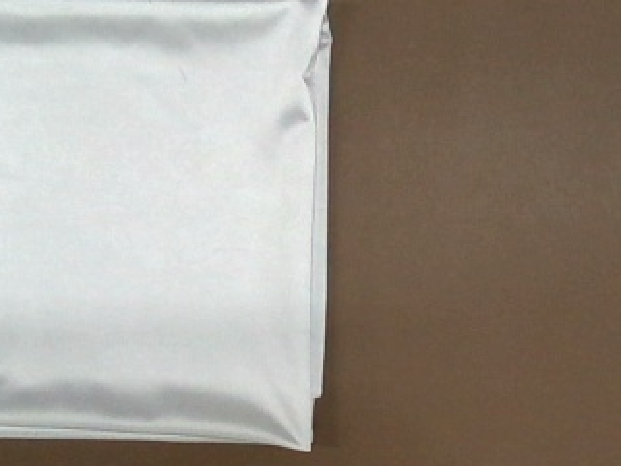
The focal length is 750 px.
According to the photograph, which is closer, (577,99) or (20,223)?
(577,99)

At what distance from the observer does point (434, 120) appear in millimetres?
589

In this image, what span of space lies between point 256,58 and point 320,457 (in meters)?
0.32

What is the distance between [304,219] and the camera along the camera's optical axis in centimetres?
59.0

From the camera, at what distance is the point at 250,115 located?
596 mm

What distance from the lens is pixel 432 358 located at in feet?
1.93

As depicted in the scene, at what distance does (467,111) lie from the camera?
587 millimetres

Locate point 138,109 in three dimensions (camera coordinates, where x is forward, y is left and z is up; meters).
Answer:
(0.606, 0.132, 0.094)

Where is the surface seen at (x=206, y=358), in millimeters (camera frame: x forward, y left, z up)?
(596, 82, -101)

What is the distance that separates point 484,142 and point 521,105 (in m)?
0.04

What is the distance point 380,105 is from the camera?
59.3 centimetres

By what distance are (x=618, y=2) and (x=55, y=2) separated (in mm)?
430

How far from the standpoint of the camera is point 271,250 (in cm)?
59.4

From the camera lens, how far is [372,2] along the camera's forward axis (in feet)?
1.95

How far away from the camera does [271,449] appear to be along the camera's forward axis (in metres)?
0.60

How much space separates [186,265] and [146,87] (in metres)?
0.14

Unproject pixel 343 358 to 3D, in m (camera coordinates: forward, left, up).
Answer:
(0.595, -0.027, -0.101)

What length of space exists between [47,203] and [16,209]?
0.084 ft

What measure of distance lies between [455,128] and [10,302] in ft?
1.25
